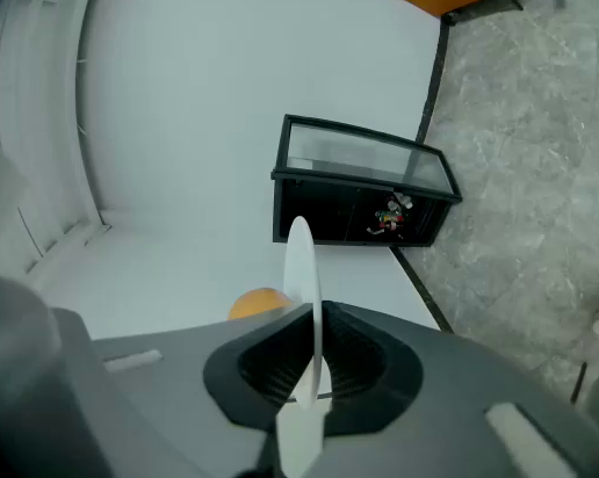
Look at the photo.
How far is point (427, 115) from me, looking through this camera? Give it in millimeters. 858 millimeters
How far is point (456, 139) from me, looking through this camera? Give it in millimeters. 714 millimeters
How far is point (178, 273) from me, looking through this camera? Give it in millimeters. 984 millimeters
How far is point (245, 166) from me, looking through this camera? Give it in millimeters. 1050 millimeters
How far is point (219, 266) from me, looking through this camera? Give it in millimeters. 1073 millimeters
